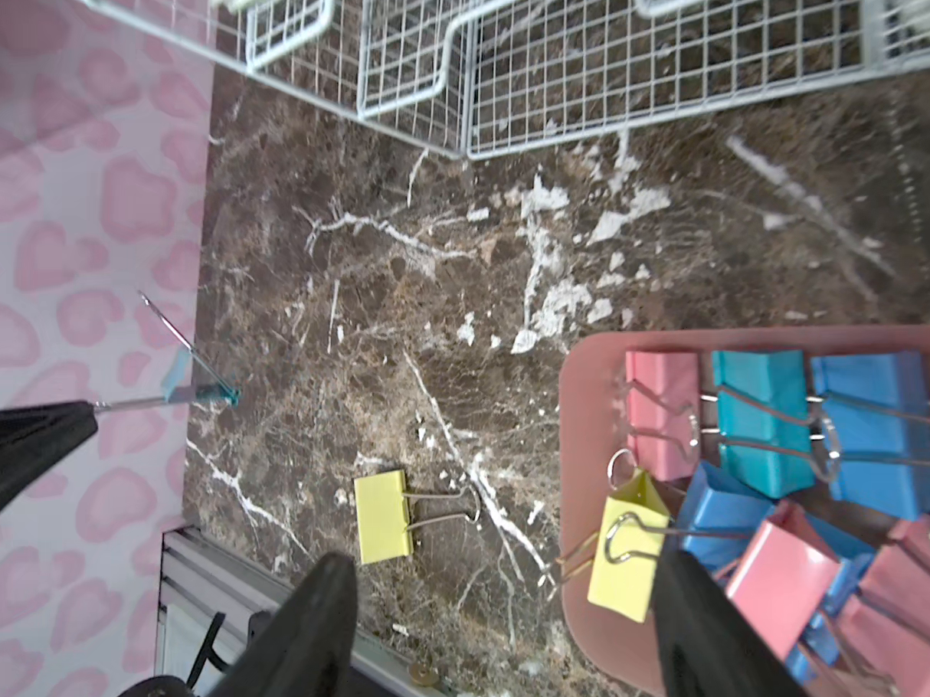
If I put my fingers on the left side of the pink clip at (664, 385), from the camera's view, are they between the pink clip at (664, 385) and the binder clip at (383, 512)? Yes.
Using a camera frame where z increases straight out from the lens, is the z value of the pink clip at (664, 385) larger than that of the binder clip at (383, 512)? No.
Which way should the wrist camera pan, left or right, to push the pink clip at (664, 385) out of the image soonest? Left.
